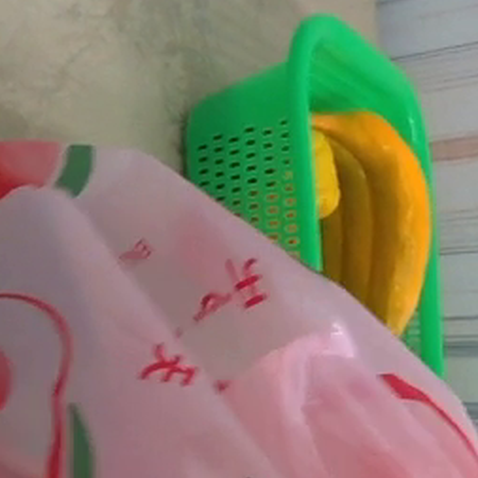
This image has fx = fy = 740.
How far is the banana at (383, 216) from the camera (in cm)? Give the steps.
Actual size ~ 15.7 cm
Edges: (361, 112), (406, 326)
Size in pixels = sqrt((406 - 361)**2 + (326 - 112)**2) = 219 px
Distance = focal length * actual size / size in pixels = 740 * 15.7 / 219 = 53.1 cm
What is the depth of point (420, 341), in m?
0.597
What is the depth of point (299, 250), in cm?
38.2
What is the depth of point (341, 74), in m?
0.492
